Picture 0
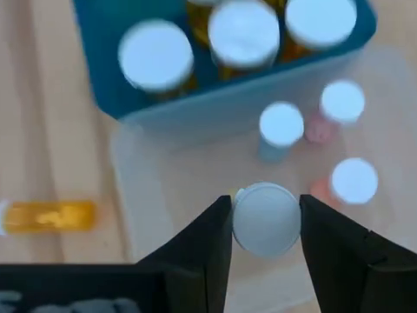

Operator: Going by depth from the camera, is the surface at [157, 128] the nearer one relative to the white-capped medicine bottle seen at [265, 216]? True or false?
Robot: false
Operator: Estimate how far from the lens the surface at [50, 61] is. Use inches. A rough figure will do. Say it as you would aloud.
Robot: ten inches
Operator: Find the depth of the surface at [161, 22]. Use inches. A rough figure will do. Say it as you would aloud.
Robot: ten inches
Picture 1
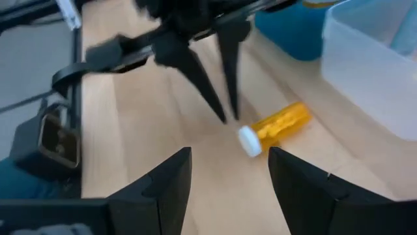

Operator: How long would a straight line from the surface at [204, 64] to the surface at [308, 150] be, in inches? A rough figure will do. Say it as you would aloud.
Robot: six inches
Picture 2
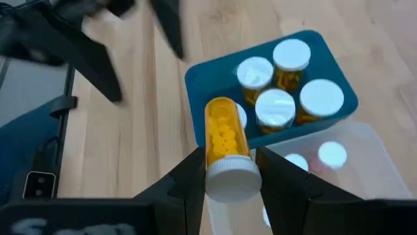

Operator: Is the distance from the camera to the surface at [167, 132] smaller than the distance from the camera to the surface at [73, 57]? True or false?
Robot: false
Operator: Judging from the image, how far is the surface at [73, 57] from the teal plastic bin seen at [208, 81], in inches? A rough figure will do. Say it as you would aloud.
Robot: seven inches
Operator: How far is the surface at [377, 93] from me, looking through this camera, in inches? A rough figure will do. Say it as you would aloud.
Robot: eleven inches
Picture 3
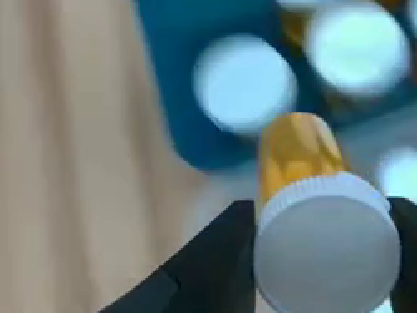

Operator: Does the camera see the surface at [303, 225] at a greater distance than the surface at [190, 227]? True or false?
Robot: false
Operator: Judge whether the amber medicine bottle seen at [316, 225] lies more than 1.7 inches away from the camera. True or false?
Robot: true
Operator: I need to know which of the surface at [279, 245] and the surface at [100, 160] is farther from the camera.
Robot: the surface at [100, 160]
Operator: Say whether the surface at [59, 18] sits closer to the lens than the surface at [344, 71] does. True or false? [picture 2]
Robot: true
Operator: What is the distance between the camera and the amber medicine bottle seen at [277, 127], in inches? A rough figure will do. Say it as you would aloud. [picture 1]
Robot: seven inches
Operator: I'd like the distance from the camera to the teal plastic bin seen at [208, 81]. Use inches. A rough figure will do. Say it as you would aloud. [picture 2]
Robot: twelve inches
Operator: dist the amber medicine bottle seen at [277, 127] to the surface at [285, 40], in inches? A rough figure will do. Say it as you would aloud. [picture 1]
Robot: five inches
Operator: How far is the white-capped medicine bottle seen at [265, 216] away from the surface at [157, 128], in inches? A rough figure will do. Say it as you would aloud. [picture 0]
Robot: six inches
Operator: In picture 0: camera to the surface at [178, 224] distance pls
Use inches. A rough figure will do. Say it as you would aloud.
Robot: nine inches
